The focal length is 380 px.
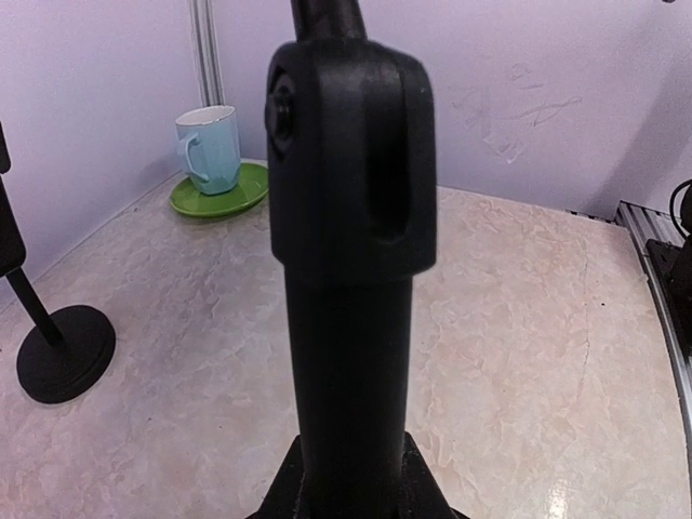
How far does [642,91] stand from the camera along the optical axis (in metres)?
0.394

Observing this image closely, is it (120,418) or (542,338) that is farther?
(542,338)

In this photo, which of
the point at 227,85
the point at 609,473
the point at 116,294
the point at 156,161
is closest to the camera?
the point at 609,473

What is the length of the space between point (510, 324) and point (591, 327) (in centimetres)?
8.6

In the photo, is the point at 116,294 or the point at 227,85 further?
the point at 227,85

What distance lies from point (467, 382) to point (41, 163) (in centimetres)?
54.8

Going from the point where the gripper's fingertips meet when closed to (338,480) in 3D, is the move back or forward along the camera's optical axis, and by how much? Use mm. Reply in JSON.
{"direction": "back", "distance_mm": 37}

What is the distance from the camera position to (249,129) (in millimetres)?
680

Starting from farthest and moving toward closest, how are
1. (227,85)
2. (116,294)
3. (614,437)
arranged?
1. (227,85)
2. (116,294)
3. (614,437)

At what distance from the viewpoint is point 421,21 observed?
466mm

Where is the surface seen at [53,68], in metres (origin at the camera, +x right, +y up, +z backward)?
(-0.382, 0.249, -0.349)

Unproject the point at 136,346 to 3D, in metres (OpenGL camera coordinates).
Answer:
(-0.189, -0.078, -0.302)

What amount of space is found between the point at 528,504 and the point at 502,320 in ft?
0.550

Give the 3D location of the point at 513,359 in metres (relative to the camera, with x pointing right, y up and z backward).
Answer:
(0.136, -0.082, -0.287)

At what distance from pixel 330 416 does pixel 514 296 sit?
336 millimetres

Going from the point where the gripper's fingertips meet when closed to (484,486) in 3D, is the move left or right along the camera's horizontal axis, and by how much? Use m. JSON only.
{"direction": "right", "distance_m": 0.088}

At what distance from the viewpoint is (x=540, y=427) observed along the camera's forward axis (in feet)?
0.770

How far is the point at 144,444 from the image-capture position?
8.99 inches

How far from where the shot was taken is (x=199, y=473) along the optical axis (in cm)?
21.6

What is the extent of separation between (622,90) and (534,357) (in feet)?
1.373

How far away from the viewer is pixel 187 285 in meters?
0.368

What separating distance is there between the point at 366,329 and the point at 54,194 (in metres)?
0.548

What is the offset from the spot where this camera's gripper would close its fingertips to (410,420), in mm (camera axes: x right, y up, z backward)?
(43, -62, -156)

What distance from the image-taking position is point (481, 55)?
466 millimetres

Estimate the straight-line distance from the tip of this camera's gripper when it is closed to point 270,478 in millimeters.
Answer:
160

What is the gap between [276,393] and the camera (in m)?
0.270

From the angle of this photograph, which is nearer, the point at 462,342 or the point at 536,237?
the point at 462,342
